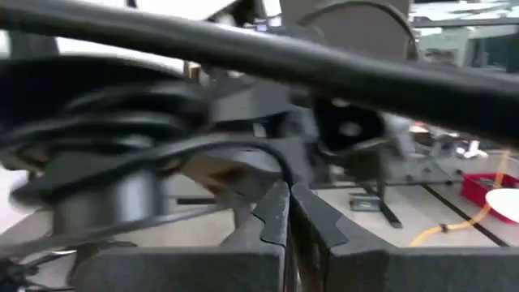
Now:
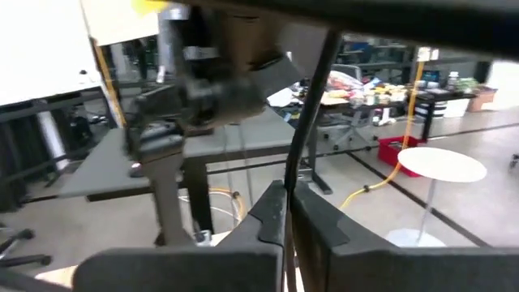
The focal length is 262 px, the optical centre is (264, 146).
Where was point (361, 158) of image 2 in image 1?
[439, 193]
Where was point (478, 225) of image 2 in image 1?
out of view
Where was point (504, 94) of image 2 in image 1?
out of view
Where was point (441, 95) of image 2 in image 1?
out of view
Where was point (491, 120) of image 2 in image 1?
out of view
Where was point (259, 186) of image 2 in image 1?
hidden
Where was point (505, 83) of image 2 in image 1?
out of view
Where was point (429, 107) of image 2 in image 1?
out of view
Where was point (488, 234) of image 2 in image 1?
out of view
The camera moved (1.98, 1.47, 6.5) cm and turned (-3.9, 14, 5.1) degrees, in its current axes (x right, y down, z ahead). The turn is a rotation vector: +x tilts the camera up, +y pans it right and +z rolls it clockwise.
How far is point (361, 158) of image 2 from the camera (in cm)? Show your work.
In image 1: (439, 193)
Lens distortion: small
Without the rotation = (439, 193) rotated by (3.9, -14, -5.1) degrees = (359, 159)
Shift in x = 359 − 361 = -2 px, too small to triangulate
Depth by eye ≈ 297.2 cm
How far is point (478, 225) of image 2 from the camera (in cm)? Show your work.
In image 1: out of view, so can't triangulate
Depth by eye ≈ 190.6 cm
